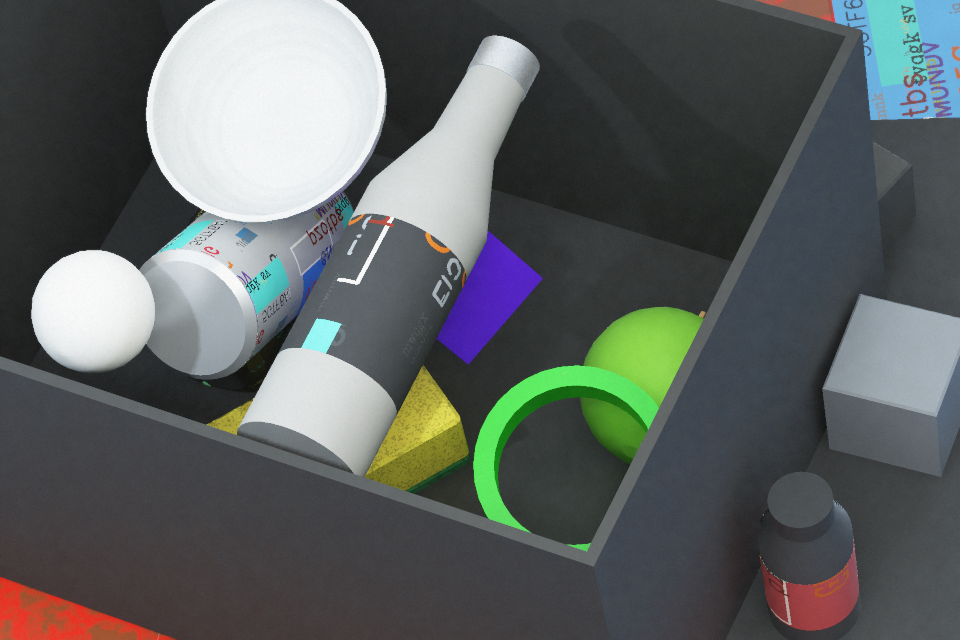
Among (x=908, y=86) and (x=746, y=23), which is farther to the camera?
(x=908, y=86)

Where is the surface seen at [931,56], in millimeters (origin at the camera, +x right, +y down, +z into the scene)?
(320, -187, 2838)

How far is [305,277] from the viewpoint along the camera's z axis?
1895 mm

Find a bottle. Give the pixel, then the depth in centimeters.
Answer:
(392,278), 178.8 centimeters

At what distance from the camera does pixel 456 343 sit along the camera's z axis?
6.177 ft

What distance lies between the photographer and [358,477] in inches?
67.64

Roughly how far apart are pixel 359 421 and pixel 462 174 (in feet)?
0.434

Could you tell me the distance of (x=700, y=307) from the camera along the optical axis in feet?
6.581

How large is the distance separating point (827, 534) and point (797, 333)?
9.8 cm

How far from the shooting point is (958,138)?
2046mm

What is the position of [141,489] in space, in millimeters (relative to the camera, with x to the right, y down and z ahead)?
(-153, 77, 1816)

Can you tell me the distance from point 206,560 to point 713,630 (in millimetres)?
240

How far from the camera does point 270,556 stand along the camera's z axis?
181.4 cm

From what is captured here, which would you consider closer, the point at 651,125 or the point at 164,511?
the point at 164,511

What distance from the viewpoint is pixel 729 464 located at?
1.821m

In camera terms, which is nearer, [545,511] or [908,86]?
[545,511]

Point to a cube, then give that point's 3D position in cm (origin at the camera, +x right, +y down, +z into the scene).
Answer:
(895,386), at (19.7, 3.2, 190.0)

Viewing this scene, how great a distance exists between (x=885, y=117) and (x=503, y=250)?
3.247 feet

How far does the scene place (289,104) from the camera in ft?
6.268
